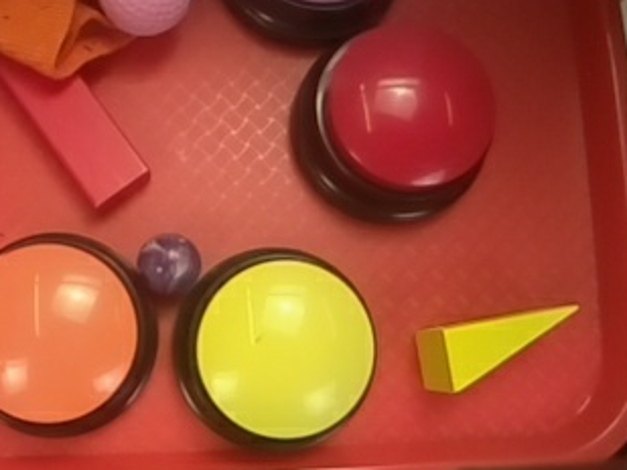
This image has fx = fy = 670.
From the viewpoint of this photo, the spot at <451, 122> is 29.6cm away.
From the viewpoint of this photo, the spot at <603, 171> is 33.8cm away.
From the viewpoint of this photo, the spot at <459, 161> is 29.8cm away.
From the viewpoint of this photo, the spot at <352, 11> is 31.3cm away.
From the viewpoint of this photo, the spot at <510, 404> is 31.4cm away.
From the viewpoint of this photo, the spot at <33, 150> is 28.8cm away.
